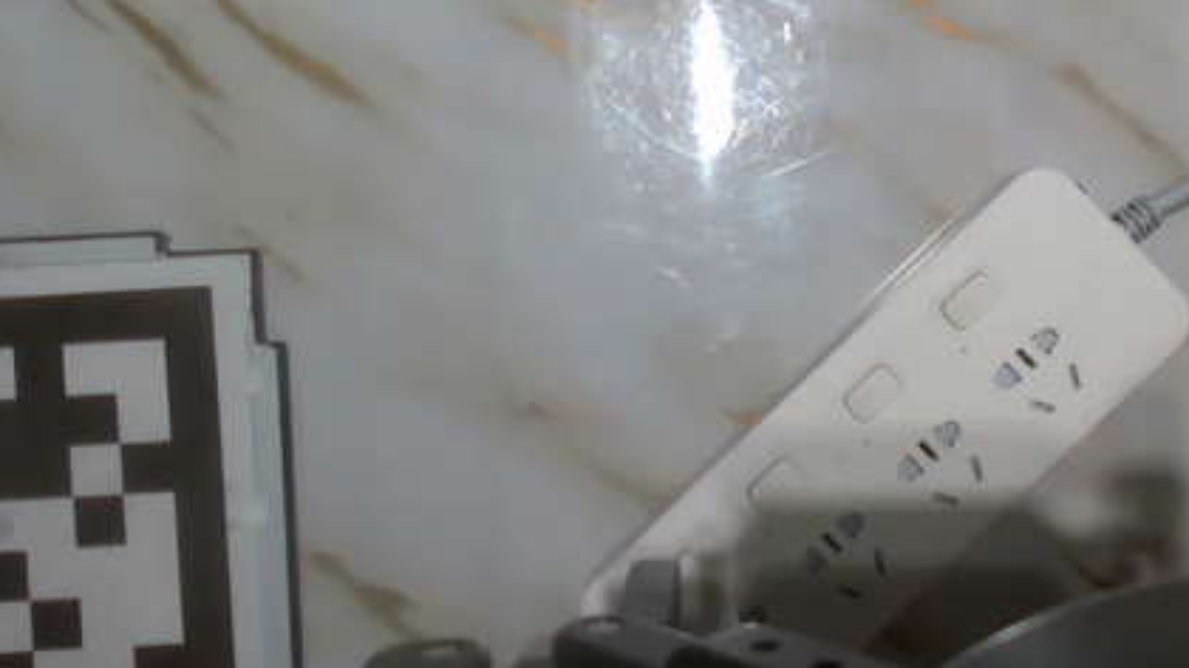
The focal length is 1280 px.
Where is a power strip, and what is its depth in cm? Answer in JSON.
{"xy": [1029, 318], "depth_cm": 40.4}
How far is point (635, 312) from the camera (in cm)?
43.1
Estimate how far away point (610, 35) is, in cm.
42.8
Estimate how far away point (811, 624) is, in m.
0.407
